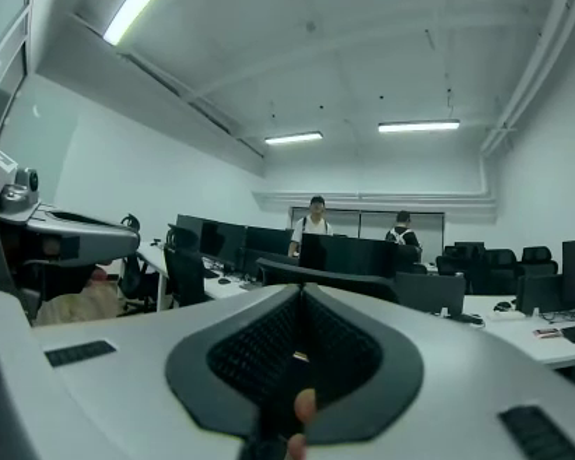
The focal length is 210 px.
camera distance: the surface at 392,174 less than the surface at 449,298? Answer yes or no.
No.
How far is the surface at 213,250 from where the picture was taken? No need to be exact.
220cm.
Give the depth of the surface at 350,243 relative to the camera. No need to be exact.
129cm.
Range to the surface at 140,108? No need to be exact.
291cm.
which one closer to camera, the surface at 409,106 or the surface at 150,23?
The surface at 150,23.
